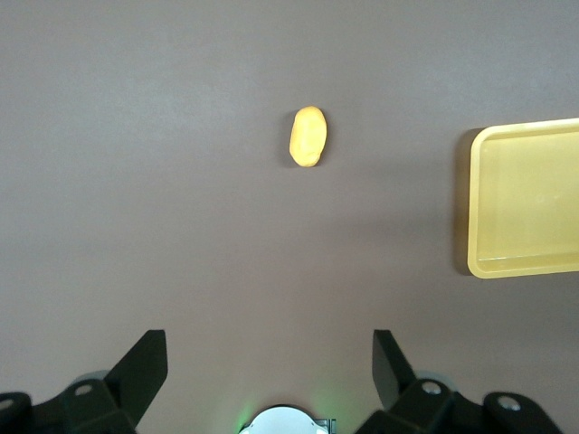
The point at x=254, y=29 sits 54 cm from the camera.
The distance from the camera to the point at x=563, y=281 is 63 cm.
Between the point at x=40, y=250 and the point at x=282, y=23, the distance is 58 cm.
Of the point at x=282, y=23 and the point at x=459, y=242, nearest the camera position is the point at x=282, y=23.
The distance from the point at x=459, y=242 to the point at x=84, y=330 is 72 cm.
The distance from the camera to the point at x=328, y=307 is 65 cm.
